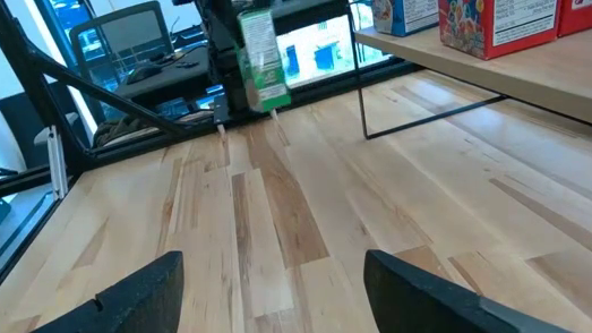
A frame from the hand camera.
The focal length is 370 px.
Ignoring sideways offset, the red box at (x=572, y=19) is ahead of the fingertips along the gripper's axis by 0.162 metres.
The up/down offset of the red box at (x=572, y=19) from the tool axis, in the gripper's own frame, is 0.083 metres up.
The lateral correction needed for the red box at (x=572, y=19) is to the right.
